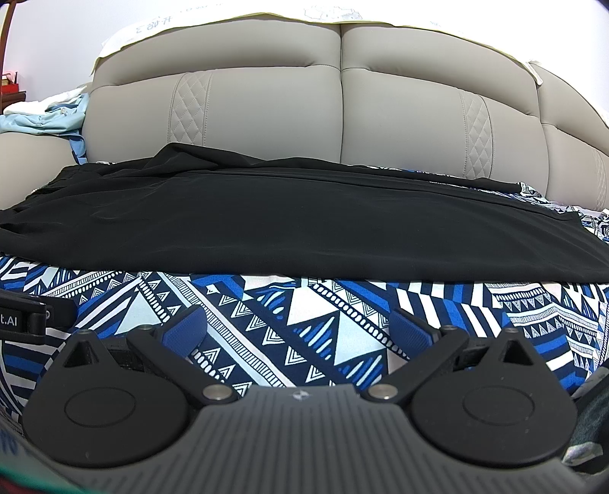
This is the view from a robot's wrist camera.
Depth of the spot at (x=342, y=114) from the viewer (cm)?
53.4 cm.
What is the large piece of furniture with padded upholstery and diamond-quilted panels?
It is a sofa with a padded backrest.
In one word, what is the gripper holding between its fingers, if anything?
Nothing
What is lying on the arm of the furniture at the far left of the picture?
Light blue and white fabric
Camera-to-patterned cloth at (x=342, y=311) range (cm)?
14.1 cm.
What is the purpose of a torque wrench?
A torque wrench is used to tighten a bolt or nut to a specific torque.
